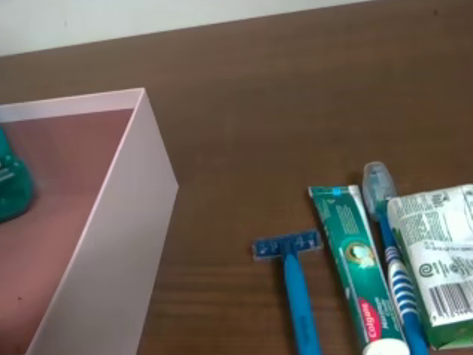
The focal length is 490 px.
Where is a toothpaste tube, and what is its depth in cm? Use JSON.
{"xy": [385, 354], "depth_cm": 21.9}
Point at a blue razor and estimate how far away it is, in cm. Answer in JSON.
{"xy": [282, 248], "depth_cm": 29.6}
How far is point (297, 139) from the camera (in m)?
0.40
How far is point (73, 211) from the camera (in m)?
0.38
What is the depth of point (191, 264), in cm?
31.3
